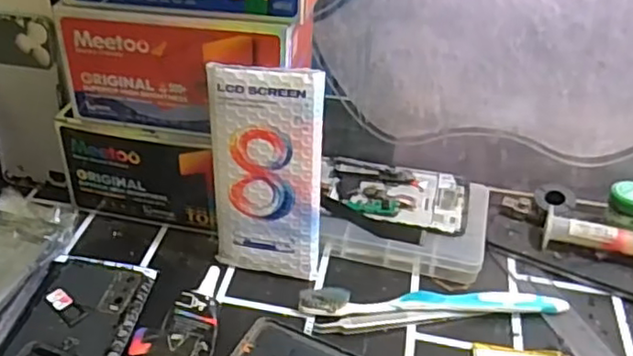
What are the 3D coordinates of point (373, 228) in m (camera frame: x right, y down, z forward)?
(0.042, 0.040, 0.510)

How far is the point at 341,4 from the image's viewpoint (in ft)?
1.65

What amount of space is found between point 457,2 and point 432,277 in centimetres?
20.9

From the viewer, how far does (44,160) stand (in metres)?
0.56

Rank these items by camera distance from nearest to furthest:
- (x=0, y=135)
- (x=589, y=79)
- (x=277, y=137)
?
(x=277, y=137) → (x=589, y=79) → (x=0, y=135)

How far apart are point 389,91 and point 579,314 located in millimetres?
218

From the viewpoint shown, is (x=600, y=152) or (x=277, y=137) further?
(x=600, y=152)

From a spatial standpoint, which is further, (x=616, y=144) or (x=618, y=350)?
(x=616, y=144)

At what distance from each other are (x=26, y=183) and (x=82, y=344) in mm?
228

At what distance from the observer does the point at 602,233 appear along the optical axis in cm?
50.7

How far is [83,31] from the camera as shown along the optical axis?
439 millimetres

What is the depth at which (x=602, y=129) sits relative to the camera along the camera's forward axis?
520 mm

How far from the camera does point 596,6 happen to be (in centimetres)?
47.3

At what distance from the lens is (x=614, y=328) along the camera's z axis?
0.47m

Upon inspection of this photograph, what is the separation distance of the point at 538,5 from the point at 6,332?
44.7 cm

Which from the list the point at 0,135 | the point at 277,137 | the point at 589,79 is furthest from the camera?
the point at 0,135

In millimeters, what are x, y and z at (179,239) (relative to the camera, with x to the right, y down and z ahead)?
(-119, 53, 522)

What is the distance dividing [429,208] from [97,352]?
0.911ft

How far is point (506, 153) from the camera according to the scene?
0.66m

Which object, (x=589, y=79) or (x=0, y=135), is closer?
(x=589, y=79)

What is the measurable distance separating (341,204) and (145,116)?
173 millimetres

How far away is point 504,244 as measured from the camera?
0.53 metres

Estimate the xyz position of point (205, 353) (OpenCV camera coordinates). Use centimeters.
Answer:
(-7.8, 12.0, 42.4)
